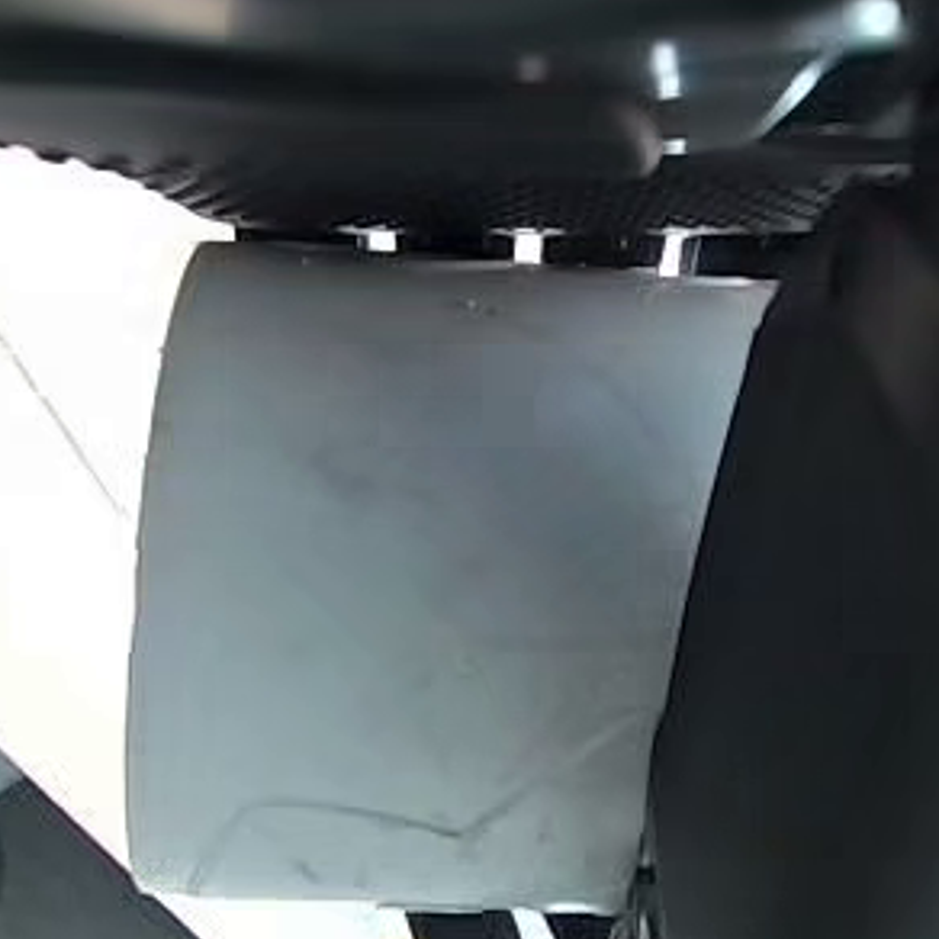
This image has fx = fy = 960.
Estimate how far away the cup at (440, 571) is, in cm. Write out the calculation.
True size ~ 5.2 cm
Endpoints: (419, 908), (460, 266)
Apparent size = sqrt((460 - 419)**2 + (908 - 266)**2) = 643 px
Depth = focal length * true size / apparent size = 960 * 5.2 / 643 = 7.8 cm
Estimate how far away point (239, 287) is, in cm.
7.8
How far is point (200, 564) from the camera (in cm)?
7.2
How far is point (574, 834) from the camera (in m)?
0.075
